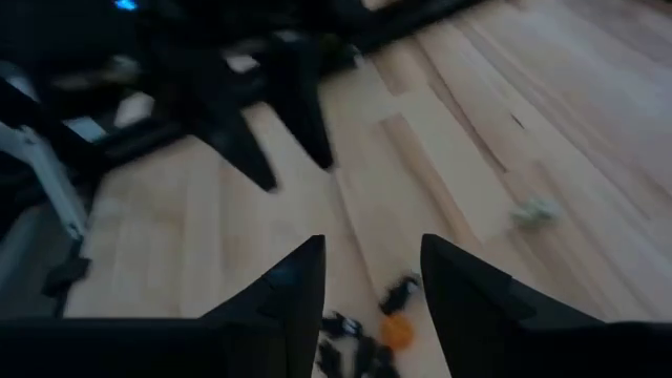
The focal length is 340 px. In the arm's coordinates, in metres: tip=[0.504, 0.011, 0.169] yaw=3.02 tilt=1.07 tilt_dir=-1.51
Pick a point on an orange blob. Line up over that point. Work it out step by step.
Orange blob: pixel (395, 326)
Where the gripper would land: (431, 366)
Error right in the image ≈ -0.019 m
Error up in the image ≈ 0.026 m
Image right, in the arm's axes = (cos(yaw), sin(yaw)) = (cos(3.02), sin(3.02)) = (-0.993, 0.121)
Image up, in the arm's axes = (-sin(yaw), cos(yaw)) = (-0.121, -0.993)
Move = error right × image right + error up × image up = -0.019 × (-0.993, 0.121) + 0.026 × (-0.121, -0.993) = (0.016, -0.028) m
Goal = tip + move = (0.504, 0.011) + (0.016, -0.028) = (0.520, -0.017) m
Distance to move = √(0.016² + (-0.028)²) = 0.032 m
Lined up to begin with (within 0.02 m)? 0.032 ≥ 0.02, so no
